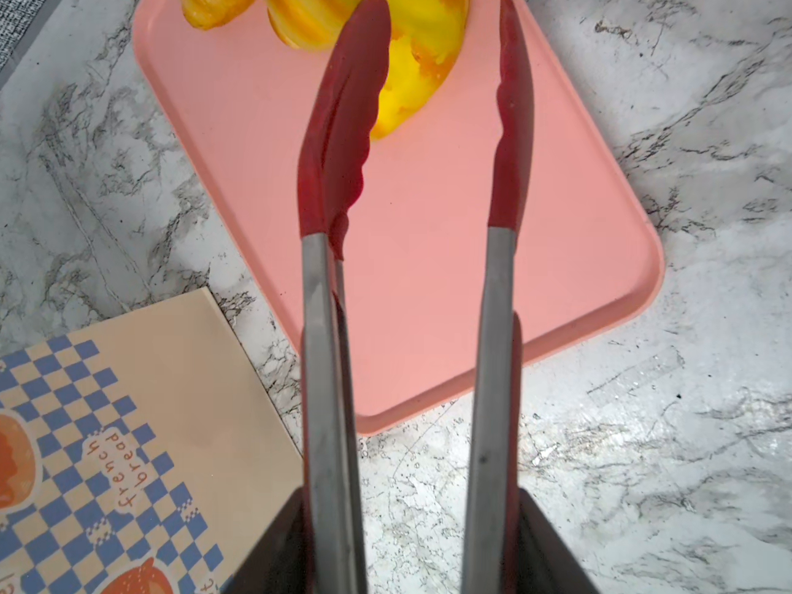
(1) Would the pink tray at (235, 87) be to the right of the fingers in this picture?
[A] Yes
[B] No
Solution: B
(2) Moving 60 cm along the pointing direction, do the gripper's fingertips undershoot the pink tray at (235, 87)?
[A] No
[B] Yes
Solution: A
